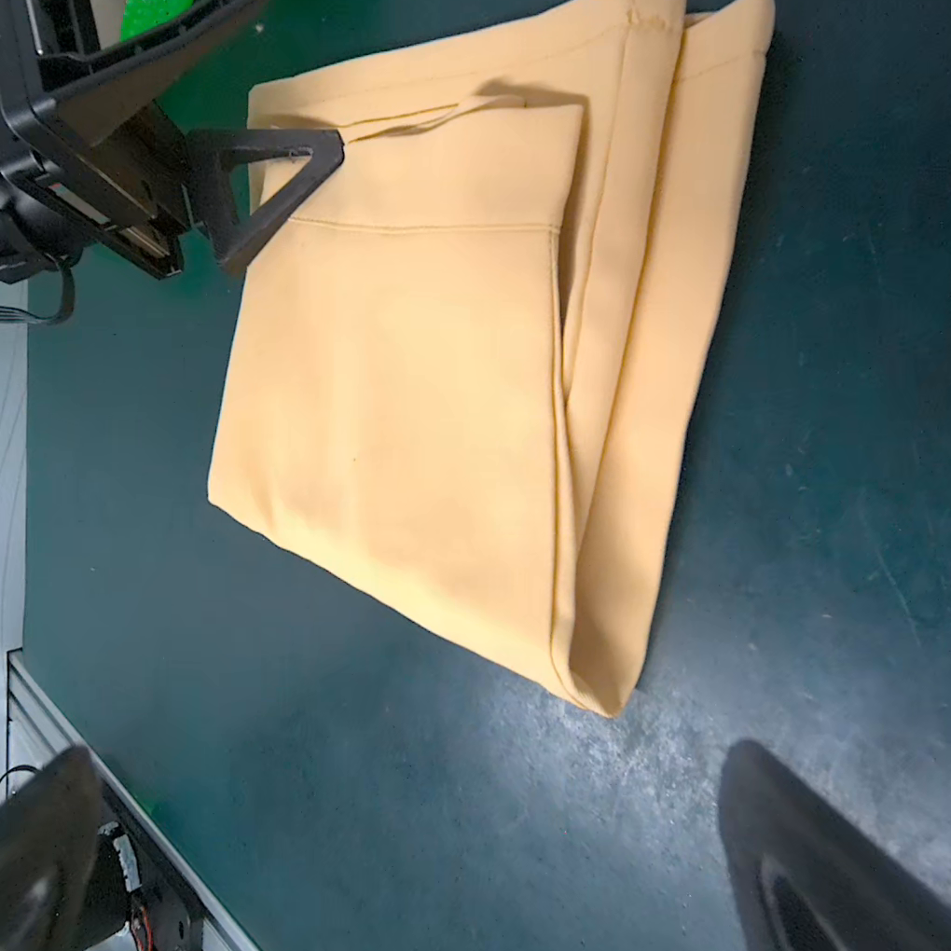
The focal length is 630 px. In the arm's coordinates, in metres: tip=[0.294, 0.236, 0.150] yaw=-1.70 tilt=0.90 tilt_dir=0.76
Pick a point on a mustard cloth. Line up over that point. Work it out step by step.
Mustard cloth: at (476, 318)
Going straight down, the gripper lands at: (710, 616)
Gap right in the image ~ -0.074 m
Gap up in the image ~ 0.094 m
Image right, in the arm's axes = (cos(yaw), sin(yaw)) = (cos(-1.70), sin(-1.70)) = (-0.129, -0.992)
Image up, in the arm's axes = (-sin(yaw), cos(yaw)) = (0.992, -0.129)
Move = gap right * image right + gap up * image up = -0.074 * (-0.129, -0.992) + 0.094 * (0.992, -0.129) = (0.103, 0.061) m
Goal = tip + move = (0.294, 0.236) + (0.103, 0.061) = (0.397, 0.297) m
Length of the move = sqrt(0.103**2 + 0.061**2) = 0.120 m
Already lined up (within 0.02 m)? 0.120 >= 0.02, so no
